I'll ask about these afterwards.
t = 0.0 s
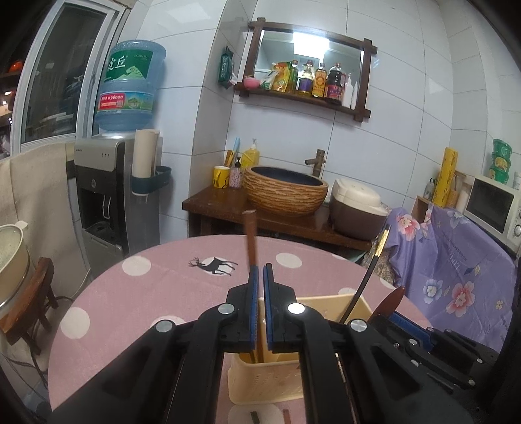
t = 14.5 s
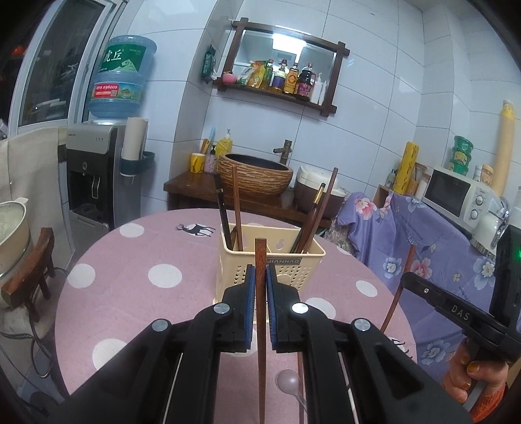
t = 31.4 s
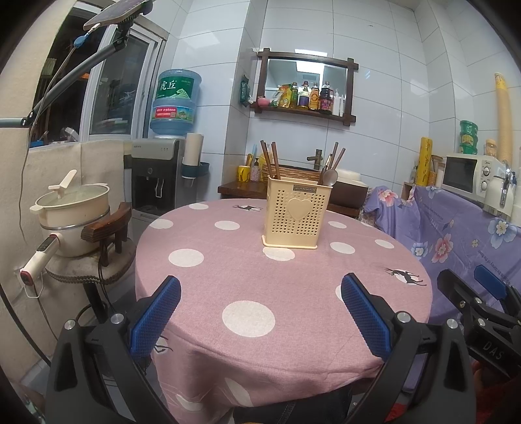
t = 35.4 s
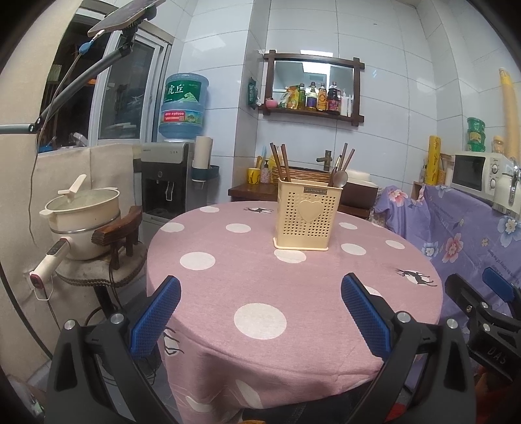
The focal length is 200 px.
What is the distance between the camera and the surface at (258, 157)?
I'd say 142.5 cm.
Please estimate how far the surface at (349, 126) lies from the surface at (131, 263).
Around 151.1 cm, point to point.
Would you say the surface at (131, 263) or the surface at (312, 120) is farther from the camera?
The surface at (312, 120) is more distant.
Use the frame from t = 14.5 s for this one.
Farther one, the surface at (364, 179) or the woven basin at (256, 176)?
It would be the surface at (364, 179).
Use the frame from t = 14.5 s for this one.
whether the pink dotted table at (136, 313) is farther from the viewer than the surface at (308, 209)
no
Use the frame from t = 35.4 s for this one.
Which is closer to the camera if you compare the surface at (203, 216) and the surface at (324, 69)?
the surface at (203, 216)
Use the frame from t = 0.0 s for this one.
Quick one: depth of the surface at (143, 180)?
Close to 60.4 cm.
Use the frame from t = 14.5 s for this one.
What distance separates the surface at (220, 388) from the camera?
18.6 cm.
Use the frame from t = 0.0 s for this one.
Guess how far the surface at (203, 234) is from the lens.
It's about 84.4 cm away.
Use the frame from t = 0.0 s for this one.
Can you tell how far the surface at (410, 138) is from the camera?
About 90.5 cm from the camera.
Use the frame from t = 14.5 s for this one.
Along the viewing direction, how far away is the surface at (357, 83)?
Somewhere near 99.2 cm.
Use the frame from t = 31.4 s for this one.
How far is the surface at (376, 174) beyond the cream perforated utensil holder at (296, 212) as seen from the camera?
Looks like 87.8 cm.
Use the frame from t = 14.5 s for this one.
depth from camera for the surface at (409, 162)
Estimated at 97.7 cm.
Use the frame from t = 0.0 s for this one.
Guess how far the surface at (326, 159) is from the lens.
About 106.3 cm from the camera.
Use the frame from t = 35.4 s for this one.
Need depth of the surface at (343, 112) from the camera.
115.8 cm, roughly.
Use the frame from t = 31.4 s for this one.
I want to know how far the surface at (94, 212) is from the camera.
I'd say 43.1 cm.
